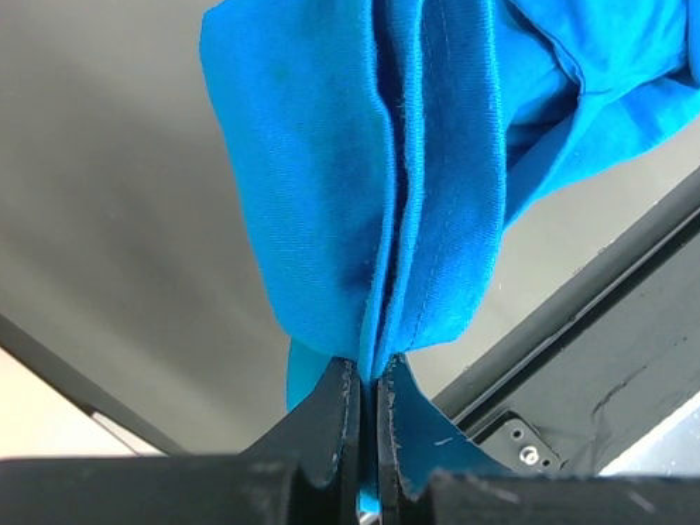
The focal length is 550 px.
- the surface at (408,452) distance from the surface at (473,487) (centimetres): 4.7
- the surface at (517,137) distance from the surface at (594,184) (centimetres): 7.6
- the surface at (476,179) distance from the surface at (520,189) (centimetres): 21.8
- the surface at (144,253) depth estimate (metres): 0.333
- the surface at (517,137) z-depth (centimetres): 32.7
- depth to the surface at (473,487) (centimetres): 3.2
